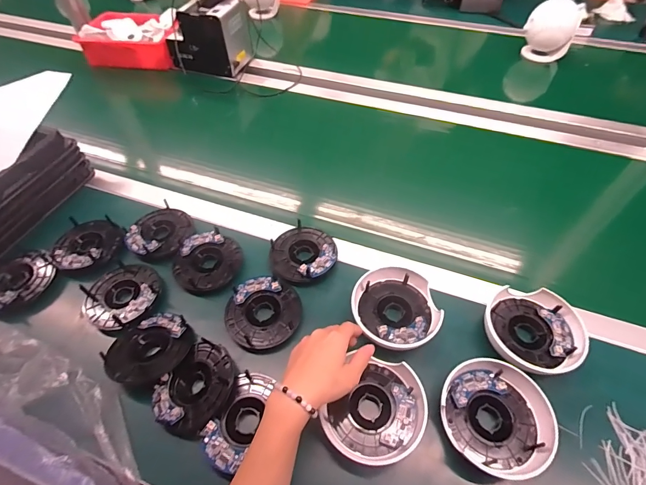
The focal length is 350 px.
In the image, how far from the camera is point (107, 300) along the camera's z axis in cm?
49.8

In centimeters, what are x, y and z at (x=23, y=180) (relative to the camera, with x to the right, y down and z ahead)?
(-48.0, -10.0, 56.1)

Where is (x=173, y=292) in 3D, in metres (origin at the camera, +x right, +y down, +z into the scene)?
(-0.219, 0.073, 0.513)

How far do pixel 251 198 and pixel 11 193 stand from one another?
364mm

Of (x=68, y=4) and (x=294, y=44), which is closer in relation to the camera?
(x=68, y=4)

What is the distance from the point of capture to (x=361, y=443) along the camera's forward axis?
1.273ft

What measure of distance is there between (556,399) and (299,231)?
1.350 ft

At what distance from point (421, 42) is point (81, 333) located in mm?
1546

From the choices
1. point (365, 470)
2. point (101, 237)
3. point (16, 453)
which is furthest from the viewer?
point (101, 237)

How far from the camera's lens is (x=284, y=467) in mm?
323

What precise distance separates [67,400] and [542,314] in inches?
23.37

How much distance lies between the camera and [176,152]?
1230 millimetres

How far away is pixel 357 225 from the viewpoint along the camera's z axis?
0.60 metres

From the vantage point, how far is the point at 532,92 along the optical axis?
104.6cm

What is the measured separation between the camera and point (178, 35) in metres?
0.89

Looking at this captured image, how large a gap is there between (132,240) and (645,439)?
71.7cm

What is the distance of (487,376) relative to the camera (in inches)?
16.49

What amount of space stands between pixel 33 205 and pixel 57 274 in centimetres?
15.1

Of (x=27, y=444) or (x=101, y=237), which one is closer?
(x=27, y=444)

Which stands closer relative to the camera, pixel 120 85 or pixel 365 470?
pixel 365 470

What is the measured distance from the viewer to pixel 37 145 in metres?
0.60

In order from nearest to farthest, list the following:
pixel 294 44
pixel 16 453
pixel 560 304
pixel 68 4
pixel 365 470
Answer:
1. pixel 16 453
2. pixel 365 470
3. pixel 560 304
4. pixel 68 4
5. pixel 294 44

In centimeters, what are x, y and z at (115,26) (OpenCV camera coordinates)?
(-56.2, -58.7, 95.2)
